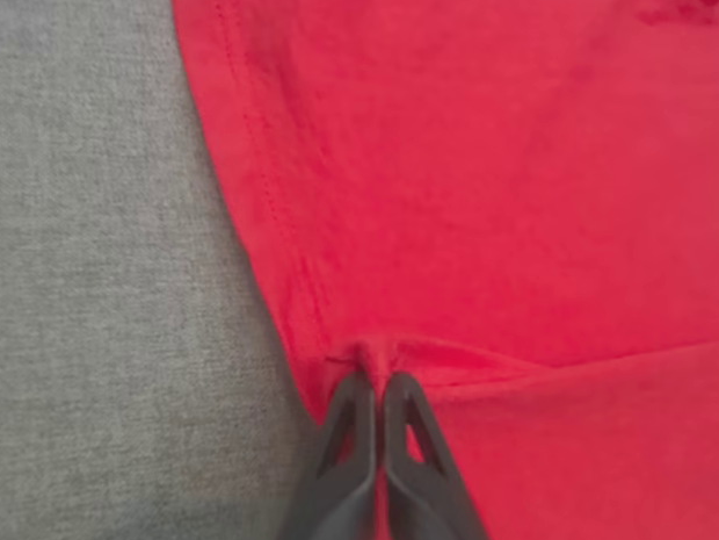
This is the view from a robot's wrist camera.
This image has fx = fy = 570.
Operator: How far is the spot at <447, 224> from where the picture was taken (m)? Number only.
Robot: 0.171
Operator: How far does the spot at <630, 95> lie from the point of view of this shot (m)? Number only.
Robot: 0.229
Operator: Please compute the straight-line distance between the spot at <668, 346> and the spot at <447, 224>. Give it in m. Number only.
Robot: 0.087
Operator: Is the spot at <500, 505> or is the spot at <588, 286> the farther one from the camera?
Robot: spot at <588, 286>
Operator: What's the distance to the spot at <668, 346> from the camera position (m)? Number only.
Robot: 0.182
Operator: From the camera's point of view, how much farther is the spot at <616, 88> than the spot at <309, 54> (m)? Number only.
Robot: 0.055
